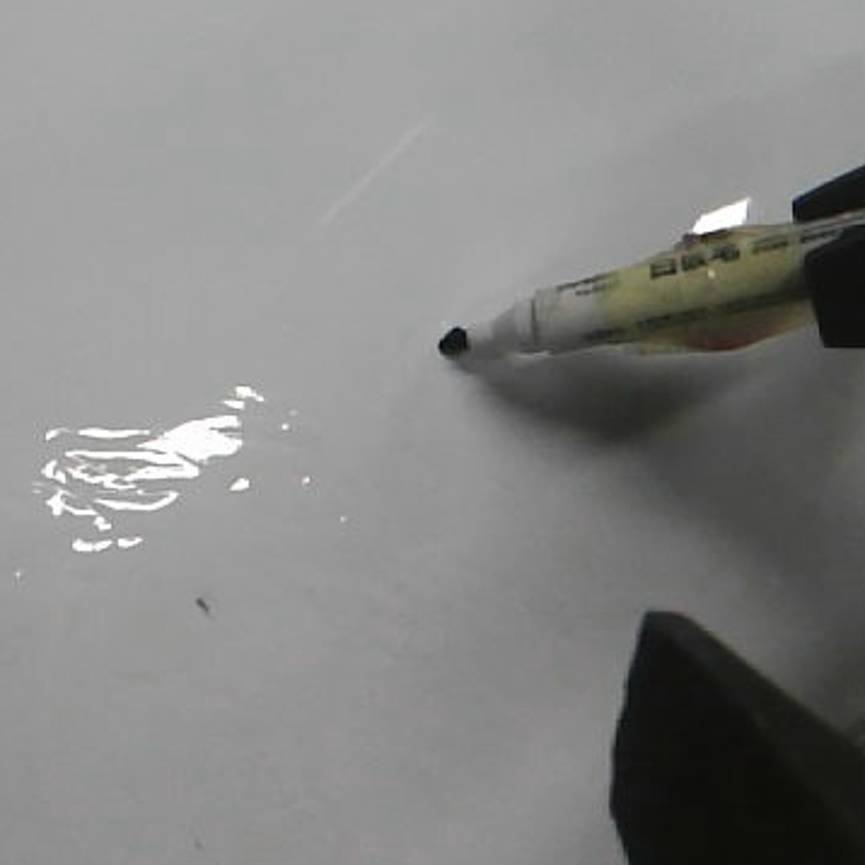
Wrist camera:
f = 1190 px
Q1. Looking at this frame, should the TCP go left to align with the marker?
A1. no

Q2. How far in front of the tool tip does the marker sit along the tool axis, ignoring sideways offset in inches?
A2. That'd be 5 in.

